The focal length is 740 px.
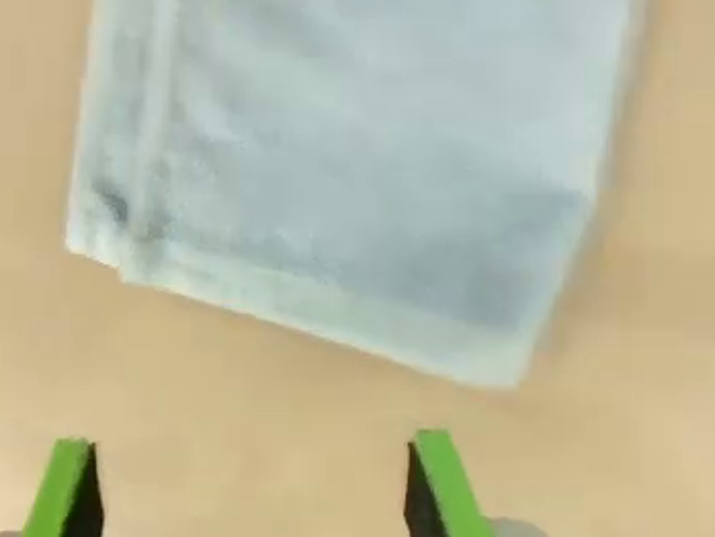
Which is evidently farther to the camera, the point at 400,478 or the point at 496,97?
the point at 400,478

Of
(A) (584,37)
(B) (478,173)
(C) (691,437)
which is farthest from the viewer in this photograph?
(C) (691,437)

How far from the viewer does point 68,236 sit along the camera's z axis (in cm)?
27.7

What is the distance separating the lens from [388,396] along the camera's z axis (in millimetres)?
284

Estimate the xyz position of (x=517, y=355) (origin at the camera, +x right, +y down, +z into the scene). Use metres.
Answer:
(0.060, 0.032, 0.270)

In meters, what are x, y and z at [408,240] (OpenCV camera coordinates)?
(0.018, -0.010, 0.260)

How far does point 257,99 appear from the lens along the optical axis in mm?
247

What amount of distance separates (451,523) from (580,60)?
0.17 metres

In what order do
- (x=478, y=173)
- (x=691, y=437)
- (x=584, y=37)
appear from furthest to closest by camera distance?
(x=691, y=437) > (x=478, y=173) > (x=584, y=37)

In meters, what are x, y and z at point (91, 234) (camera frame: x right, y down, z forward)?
(-0.103, -0.013, 0.274)

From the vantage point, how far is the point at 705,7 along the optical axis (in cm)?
21.7

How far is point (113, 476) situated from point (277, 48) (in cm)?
20.5

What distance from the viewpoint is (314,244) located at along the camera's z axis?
0.27m

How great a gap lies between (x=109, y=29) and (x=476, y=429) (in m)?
0.20

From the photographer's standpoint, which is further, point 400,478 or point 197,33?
point 400,478

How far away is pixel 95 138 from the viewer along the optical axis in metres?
0.26

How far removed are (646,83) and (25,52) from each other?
8.72 inches

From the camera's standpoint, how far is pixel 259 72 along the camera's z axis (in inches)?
9.61

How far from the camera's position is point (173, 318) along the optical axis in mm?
284

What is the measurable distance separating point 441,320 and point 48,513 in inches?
7.01

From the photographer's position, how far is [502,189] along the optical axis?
248mm

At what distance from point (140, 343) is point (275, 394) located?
59 mm

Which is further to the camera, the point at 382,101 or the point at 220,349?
the point at 220,349
